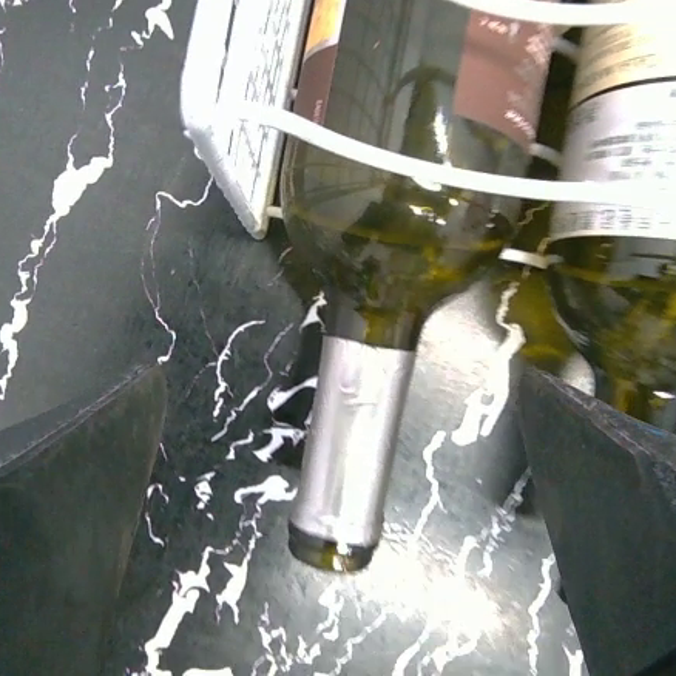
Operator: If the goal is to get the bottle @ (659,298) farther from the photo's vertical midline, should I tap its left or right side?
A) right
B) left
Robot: B) left
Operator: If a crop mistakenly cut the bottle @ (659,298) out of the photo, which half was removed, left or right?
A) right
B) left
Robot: A) right
